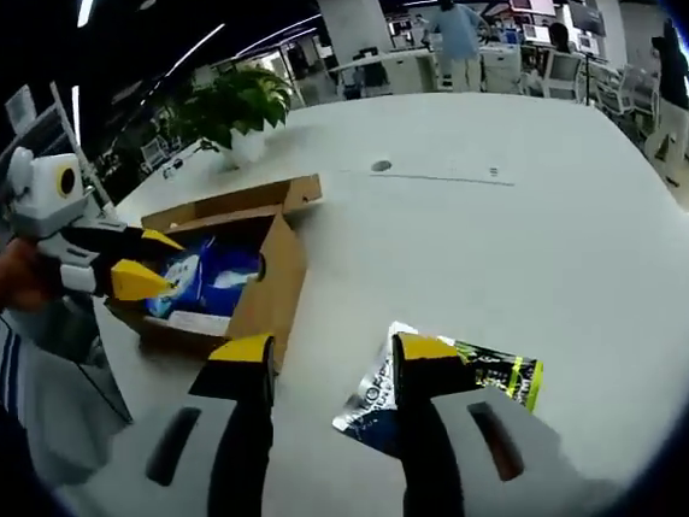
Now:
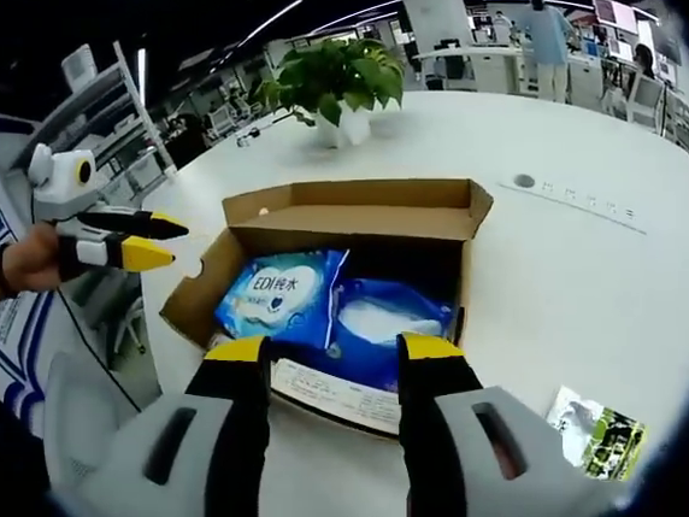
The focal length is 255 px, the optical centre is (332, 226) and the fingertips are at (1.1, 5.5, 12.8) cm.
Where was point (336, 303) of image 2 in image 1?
[205, 271]
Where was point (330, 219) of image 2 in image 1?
[212, 221]
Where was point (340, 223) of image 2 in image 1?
[215, 221]
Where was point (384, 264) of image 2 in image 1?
[238, 243]
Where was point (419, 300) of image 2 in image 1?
[253, 261]
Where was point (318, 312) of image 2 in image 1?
[196, 279]
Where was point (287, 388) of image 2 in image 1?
[172, 324]
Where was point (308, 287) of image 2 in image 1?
[195, 267]
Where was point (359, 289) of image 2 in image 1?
[221, 261]
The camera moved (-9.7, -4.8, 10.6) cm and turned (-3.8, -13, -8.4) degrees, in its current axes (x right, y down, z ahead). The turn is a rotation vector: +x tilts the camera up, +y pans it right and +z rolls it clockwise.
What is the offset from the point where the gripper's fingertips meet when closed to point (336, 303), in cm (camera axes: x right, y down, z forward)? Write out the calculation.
Same point in image 1: (205, 271)
Lens distortion: too large to triangulate
Estimated depth ≈ 21.3 cm
Right of the camera ≈ 0.4 cm
Down from the camera ≈ 6.6 cm
From the fingertips = (right, down, depth) - fingertips = (0.4, 6.6, 21.3) - (1.1, 5.5, 12.8) = (-0.7, 1.1, 8.5) cm
Between the fingers? no
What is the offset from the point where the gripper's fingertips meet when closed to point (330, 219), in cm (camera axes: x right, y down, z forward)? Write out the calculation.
Same point in image 1: (212, 221)
Lens distortion: too large to triangulate
Estimated depth ≈ 29.9 cm
Right of the camera = (x - centre x) · depth / focal length = (330 - 332) · 29.9 / 255 = -0.2 cm
Down from the camera = (y - centre y) · depth / focal length = (219 - 226) · 29.9 / 255 = -0.8 cm
From the fingertips = (right, down, depth) - fingertips = (-0.2, -0.8, 29.9) - (1.1, 5.5, 12.8) = (-1.3, -6.3, 17.1) cm
Between the fingers? no
